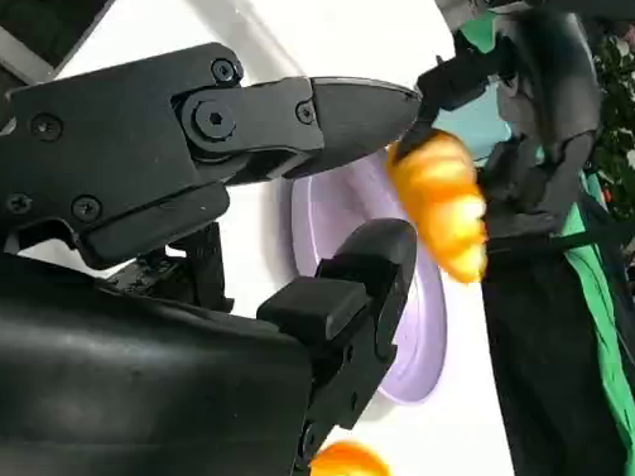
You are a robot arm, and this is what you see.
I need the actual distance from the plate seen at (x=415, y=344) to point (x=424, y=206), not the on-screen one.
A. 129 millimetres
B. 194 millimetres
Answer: A. 129 millimetres
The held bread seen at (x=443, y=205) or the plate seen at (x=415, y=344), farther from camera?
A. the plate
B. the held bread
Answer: A. the plate
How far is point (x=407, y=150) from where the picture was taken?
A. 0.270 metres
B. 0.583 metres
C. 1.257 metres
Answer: A. 0.270 metres
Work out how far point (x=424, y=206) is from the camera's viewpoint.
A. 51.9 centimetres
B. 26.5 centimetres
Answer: B. 26.5 centimetres
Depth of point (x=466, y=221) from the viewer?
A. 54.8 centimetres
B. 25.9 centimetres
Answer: B. 25.9 centimetres
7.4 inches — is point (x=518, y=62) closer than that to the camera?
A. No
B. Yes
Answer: A. No
